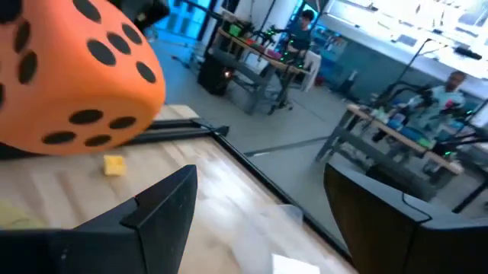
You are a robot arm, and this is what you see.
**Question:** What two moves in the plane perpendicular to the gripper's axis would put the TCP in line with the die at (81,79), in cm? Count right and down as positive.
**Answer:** -8.8, -3.9

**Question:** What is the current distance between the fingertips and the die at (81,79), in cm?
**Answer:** 10.0

